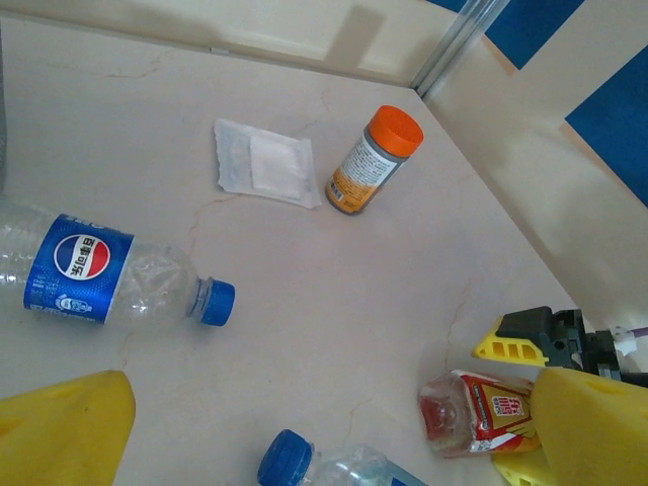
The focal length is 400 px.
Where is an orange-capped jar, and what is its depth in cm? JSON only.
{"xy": [373, 162], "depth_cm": 37.5}
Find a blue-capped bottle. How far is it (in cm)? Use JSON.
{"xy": [304, 464], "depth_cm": 22.0}
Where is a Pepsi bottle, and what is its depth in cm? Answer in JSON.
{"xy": [101, 273], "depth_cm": 21.8}
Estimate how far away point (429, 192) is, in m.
0.53
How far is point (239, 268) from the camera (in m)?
0.33
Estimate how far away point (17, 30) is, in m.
0.36
